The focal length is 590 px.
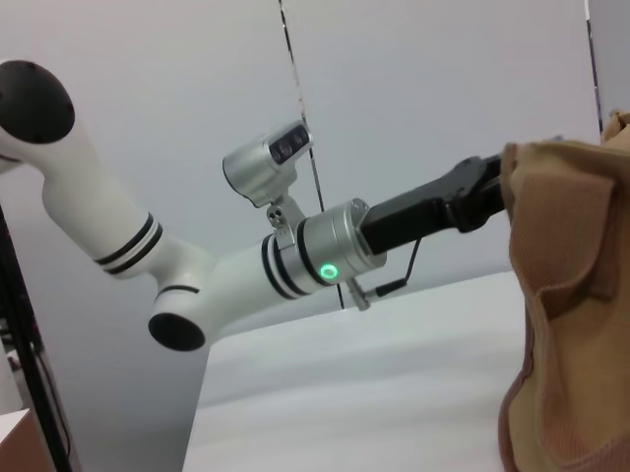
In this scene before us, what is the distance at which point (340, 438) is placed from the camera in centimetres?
53.2

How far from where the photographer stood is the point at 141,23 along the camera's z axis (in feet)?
2.413

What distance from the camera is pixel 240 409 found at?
62.2cm

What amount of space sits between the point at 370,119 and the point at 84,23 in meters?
0.372

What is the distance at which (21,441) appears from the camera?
1139 millimetres

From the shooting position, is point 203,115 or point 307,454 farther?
point 203,115

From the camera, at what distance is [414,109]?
0.793 m

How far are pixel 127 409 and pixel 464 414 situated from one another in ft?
1.684

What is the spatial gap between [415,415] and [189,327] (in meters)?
0.223

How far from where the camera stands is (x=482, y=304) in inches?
30.29

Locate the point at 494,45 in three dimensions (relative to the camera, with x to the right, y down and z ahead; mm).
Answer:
(226, -252, 786)

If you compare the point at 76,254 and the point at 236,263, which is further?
the point at 76,254

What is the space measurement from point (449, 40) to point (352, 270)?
1.357ft

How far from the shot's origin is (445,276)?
85.6 cm

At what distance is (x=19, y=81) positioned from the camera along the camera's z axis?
46.1cm

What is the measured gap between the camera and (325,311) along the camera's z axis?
86.3 centimetres

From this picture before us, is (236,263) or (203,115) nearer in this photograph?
(236,263)

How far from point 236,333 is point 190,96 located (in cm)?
33.2

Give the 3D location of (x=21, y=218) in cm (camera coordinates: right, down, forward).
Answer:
(-38.6, -2.4, 77.3)

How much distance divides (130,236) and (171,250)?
0.042m

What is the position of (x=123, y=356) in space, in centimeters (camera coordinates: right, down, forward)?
(-27.3, 16.4, 82.6)
